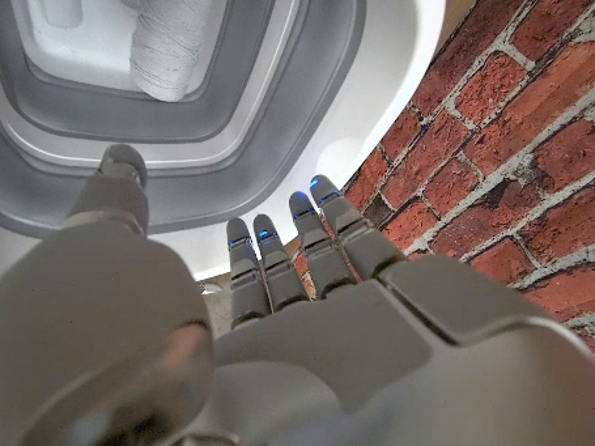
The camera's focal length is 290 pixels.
the point at (x=521, y=274) camera range:
47.7 cm.
the point at (x=127, y=39) depth estimate:
26.1 cm.
closer: the point at (x=168, y=41) or the point at (x=314, y=49):
The point at (x=314, y=49).
depth at the point at (x=171, y=89):
25.9 cm.
the point at (x=80, y=46) depth value:
24.8 cm.
the point at (x=85, y=134) camera distance:
22.8 cm.
